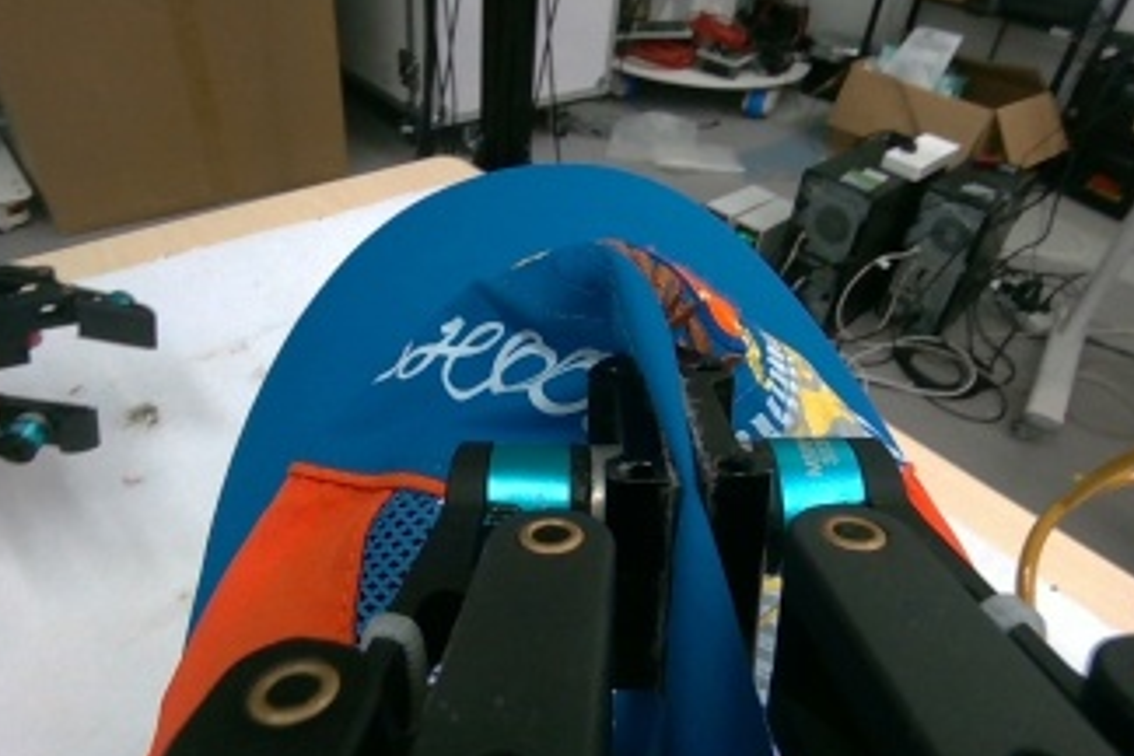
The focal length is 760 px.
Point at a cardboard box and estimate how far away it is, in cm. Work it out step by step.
Pixel: (1002, 124)
Opposite edges: (835, 105), (1058, 116)
Span in pixels = √((1058 - 835)² + (116 - 105)²) = 223 px
Actual span ≈ 70.0 cm
Depth = focal length × actual span / span in pixels = 760 × 70.0 / 223 = 238.6 cm
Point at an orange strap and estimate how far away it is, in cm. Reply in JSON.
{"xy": [299, 554], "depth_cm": 13.6}
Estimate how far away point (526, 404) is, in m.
0.157
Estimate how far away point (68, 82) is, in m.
1.624
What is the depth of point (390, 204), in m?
0.713
